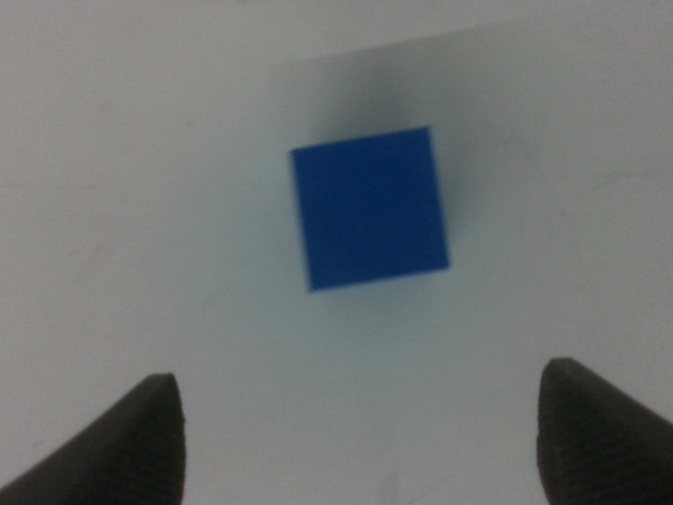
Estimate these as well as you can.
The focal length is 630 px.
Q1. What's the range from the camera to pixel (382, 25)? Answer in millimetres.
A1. 259

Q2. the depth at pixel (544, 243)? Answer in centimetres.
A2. 25.3

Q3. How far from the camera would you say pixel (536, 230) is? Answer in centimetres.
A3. 25.3

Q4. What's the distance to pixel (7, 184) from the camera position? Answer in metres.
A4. 0.262

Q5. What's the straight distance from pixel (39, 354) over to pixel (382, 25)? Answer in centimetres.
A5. 19.1

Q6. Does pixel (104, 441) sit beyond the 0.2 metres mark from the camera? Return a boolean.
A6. False

